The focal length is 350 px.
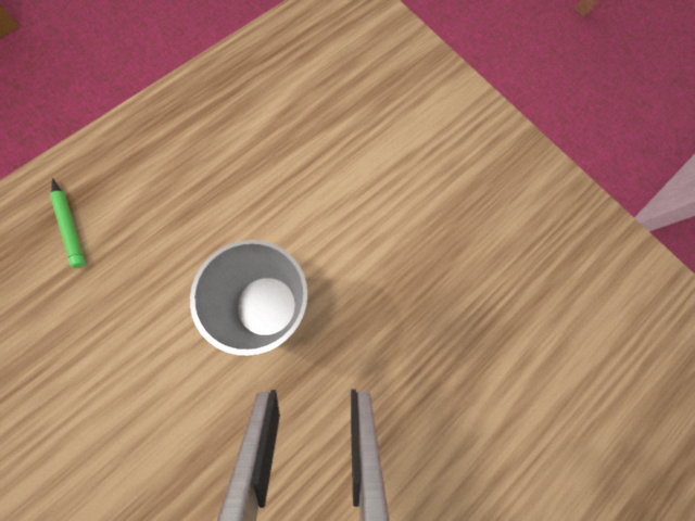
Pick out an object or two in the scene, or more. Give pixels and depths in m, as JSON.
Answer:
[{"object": "marker", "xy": [66, 227], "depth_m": 0.322}, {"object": "cup", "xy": [249, 296], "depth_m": 0.325}]

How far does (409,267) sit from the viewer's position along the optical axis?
0.345 metres

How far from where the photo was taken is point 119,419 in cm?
29.8

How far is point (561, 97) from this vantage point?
1278mm

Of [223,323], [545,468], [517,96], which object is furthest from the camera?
[517,96]

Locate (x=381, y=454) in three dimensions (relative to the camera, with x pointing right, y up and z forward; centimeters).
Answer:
(3.0, -16.9, 30.5)

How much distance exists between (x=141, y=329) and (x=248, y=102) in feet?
0.831

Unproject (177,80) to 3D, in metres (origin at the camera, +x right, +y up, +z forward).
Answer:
(-0.184, 0.194, 0.377)

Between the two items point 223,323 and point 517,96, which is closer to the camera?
point 223,323

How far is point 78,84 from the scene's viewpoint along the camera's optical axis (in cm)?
116.8

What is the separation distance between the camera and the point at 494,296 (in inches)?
13.52

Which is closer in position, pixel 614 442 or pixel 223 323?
pixel 223 323

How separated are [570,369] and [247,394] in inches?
11.92

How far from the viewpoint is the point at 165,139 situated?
36.0 cm

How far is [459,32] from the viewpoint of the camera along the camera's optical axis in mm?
1317

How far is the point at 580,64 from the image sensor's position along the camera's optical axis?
4.323 feet

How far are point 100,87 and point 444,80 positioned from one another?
1.273m

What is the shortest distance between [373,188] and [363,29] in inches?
7.87
